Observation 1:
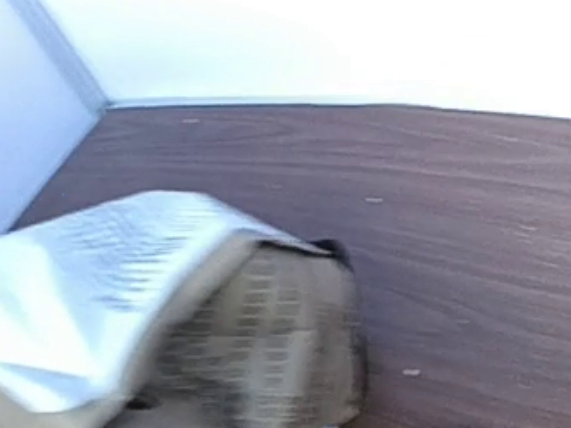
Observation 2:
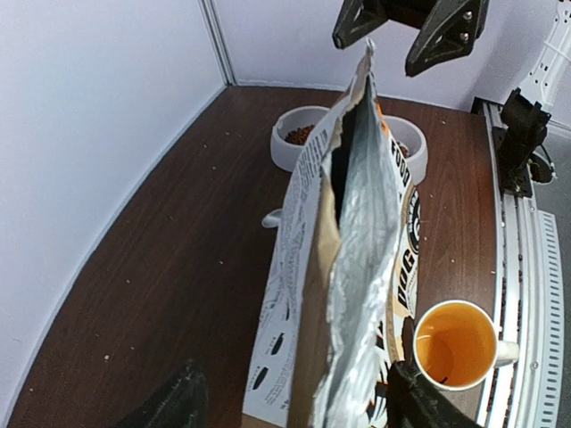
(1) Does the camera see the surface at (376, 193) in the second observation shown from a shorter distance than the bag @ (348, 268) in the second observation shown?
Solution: nope
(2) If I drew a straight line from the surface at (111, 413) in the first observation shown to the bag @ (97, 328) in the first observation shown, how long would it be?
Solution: approximately 1.3 in
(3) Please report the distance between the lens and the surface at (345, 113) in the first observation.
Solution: approximately 25.1 in
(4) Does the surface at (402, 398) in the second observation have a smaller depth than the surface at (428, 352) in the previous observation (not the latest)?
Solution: yep
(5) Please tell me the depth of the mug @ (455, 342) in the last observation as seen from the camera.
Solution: approximately 12.0 in
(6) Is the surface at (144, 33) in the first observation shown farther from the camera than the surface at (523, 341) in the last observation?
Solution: yep
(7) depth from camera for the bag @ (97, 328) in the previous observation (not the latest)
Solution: approximately 7.9 in
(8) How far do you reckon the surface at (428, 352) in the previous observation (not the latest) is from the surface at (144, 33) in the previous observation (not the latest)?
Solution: approximately 22.4 in
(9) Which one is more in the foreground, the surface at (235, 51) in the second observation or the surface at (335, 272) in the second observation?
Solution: the surface at (335, 272) in the second observation
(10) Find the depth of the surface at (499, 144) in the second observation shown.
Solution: approximately 20.2 in
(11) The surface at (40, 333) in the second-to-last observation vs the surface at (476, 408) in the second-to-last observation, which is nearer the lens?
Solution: the surface at (40, 333) in the second-to-last observation
